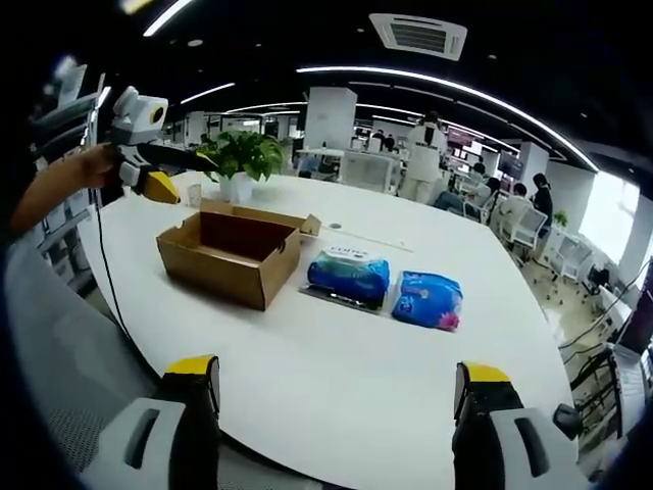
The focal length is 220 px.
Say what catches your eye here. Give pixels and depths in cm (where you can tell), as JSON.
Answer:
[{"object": "white table", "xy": [337, 378], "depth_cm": 26.0}, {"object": "shoe box", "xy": [233, 255]}]

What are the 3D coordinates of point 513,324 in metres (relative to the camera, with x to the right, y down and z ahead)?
(0.410, 0.143, 0.360)

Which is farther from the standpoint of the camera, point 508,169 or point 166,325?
point 508,169

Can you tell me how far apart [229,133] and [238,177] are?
183 millimetres

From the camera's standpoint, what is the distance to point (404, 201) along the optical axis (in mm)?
1062

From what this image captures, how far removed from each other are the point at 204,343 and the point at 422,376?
331 millimetres

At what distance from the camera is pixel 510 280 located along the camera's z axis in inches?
20.58

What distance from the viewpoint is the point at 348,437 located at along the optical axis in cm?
18.9

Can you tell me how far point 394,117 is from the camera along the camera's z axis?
5.03m

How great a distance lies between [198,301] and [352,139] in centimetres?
590.3

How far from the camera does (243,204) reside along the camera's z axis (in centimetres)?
77.2

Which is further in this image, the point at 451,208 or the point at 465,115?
the point at 465,115

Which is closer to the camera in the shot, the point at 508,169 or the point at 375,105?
the point at 508,169

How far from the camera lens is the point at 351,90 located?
176.10 inches

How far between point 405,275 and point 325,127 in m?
5.71

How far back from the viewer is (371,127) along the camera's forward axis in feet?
17.50

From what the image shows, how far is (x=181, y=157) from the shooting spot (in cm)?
23.0

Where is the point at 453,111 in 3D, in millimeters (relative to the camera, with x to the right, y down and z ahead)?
(3180, -4085, 4164)
